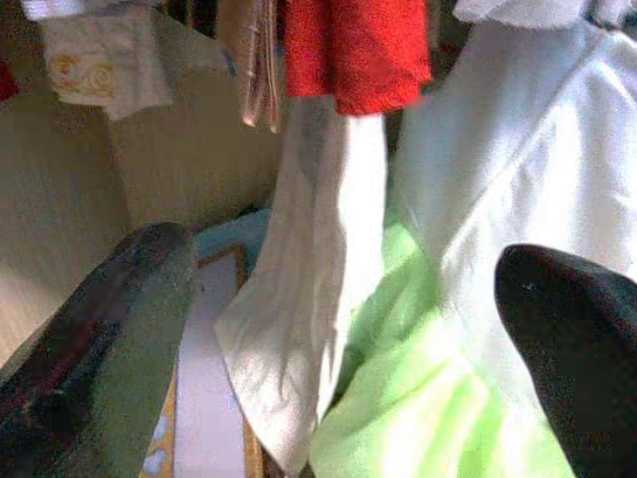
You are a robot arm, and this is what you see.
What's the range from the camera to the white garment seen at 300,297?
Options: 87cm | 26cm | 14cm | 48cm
48cm
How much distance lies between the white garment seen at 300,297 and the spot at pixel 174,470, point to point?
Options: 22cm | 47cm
22cm
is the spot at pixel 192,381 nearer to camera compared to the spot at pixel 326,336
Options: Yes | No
No
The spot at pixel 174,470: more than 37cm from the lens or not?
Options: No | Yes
Yes
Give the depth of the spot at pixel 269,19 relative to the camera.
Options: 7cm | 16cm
16cm
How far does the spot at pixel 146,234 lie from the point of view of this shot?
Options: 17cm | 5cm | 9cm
9cm
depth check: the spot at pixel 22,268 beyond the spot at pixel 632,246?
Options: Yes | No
Yes
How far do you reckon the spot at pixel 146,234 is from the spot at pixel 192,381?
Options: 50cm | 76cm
50cm
